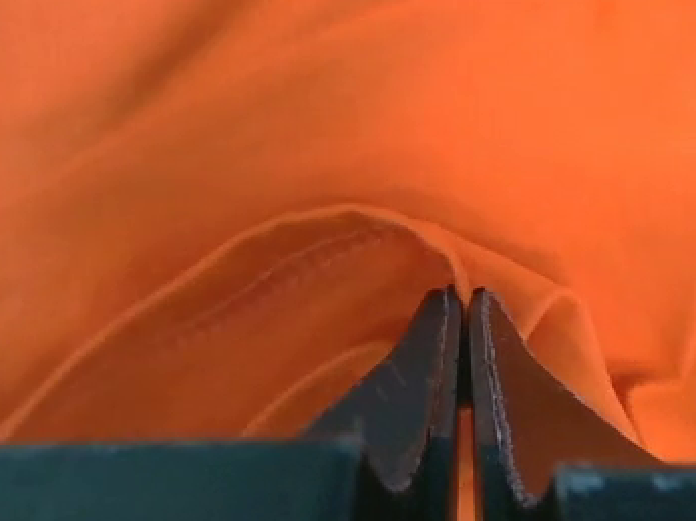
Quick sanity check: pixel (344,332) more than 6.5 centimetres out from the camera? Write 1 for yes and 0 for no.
1
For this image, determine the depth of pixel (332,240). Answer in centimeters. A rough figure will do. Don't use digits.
Sixteen centimetres
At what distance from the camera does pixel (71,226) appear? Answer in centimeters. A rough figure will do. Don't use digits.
Fifteen centimetres
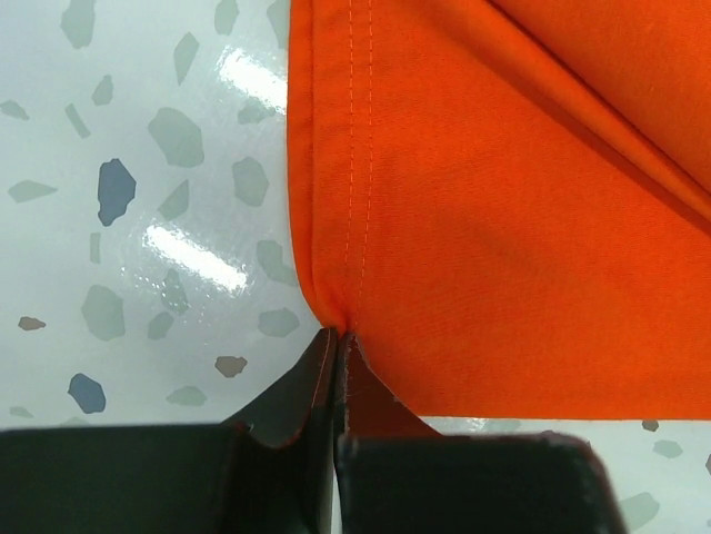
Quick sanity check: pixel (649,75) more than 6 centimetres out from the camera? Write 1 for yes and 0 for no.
1
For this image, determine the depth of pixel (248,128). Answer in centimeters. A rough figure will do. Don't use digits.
Fourteen centimetres
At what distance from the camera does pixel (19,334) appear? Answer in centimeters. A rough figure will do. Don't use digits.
Fifteen centimetres
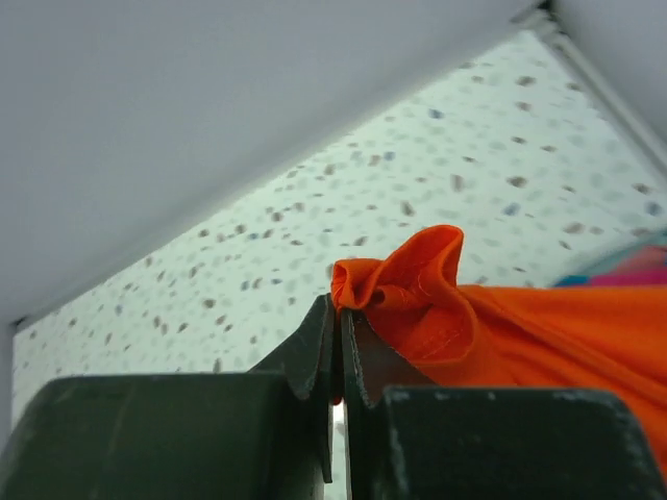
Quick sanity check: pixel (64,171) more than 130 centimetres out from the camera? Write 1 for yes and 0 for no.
0
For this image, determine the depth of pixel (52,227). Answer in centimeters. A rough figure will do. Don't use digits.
Sixty-six centimetres
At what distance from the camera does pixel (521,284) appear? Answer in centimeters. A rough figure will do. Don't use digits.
Forty-eight centimetres
